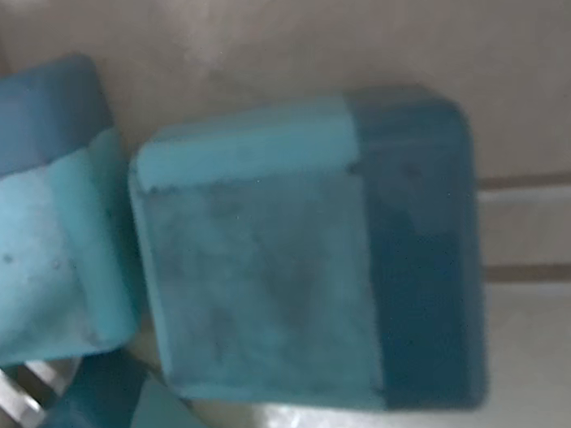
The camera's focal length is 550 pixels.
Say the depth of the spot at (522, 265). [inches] 4.4 inches.
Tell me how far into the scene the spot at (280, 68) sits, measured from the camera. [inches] 4.0 inches.
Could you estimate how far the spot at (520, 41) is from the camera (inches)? 4.0 inches.
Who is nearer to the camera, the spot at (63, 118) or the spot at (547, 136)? The spot at (63, 118).
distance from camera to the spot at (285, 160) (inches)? 3.2 inches.
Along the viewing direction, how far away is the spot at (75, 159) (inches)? 3.2 inches.
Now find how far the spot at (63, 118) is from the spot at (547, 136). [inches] 3.0 inches.
